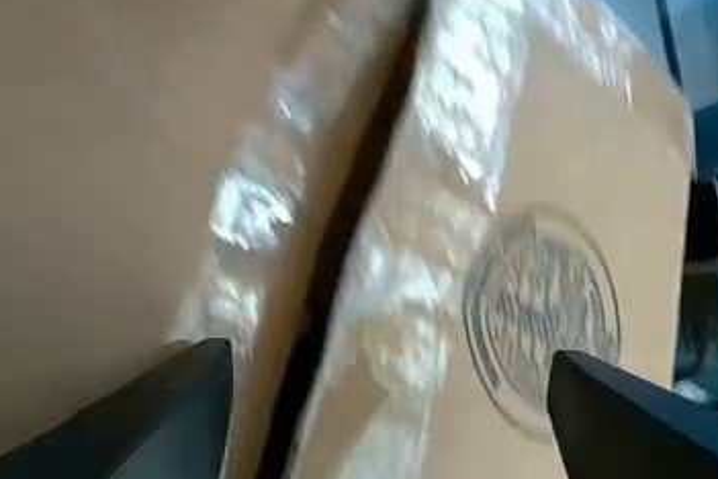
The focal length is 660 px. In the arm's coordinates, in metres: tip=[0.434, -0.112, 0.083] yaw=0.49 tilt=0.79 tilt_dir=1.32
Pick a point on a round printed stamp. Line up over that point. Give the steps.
Round printed stamp: pixel (545, 316)
Where the gripper would land: (334, 381)
Offset right in the picture ≈ 0.070 m
Offset up in the picture ≈ 0.017 m
Picture right, in the arm's axes = (cos(yaw), sin(yaw)) = (cos(0.49), sin(0.49)) = (0.882, 0.471)
Picture up, in the arm's axes = (-sin(yaw), cos(yaw)) = (-0.471, 0.882)
Move = offset right × picture right + offset up × picture up = 0.070 × (0.882, 0.471) + 0.017 × (-0.471, 0.882) = (0.054, 0.048) m
Target = tip + move = (0.434, -0.112) + (0.054, 0.048) = (0.488, -0.064) m
Distance to move = √(0.054² + 0.048²) = 0.072 m
Already lined up (within 0.02 m)? 0.072 ≥ 0.02, so no
